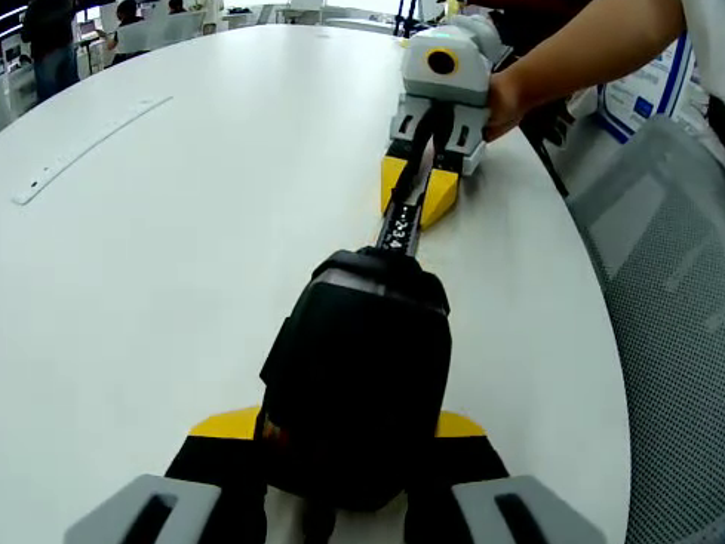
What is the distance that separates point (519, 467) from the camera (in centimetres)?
12.1

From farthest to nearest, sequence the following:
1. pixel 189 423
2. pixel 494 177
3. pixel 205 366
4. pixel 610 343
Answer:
pixel 494 177, pixel 610 343, pixel 205 366, pixel 189 423

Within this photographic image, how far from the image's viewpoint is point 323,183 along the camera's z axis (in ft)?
0.81

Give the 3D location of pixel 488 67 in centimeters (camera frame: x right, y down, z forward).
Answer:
(11.0, -17.5, 21.1)

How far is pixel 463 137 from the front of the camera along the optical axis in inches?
9.36

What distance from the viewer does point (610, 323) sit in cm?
19.8

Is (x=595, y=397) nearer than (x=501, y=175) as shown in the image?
Yes

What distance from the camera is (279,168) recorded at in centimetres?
25.4

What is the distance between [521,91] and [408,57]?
0.482ft

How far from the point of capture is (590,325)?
19.3 cm

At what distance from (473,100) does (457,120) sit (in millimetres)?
27

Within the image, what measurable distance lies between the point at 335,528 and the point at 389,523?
2.3cm

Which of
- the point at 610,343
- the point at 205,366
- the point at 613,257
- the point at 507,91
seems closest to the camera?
the point at 205,366

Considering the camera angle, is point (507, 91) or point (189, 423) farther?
point (507, 91)

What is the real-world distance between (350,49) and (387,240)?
0.89 meters

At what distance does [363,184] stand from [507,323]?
0.518ft

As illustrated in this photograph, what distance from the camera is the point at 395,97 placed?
0.46 m

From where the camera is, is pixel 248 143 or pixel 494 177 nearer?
pixel 248 143

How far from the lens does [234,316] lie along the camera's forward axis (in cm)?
15.4

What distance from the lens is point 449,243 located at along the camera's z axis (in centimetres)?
22.3

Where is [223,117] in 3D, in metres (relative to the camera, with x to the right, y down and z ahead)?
(-0.168, -0.188, 0.319)

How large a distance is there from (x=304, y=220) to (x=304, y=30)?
1445 millimetres

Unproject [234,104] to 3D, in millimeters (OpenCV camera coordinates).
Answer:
(-170, -227, 353)
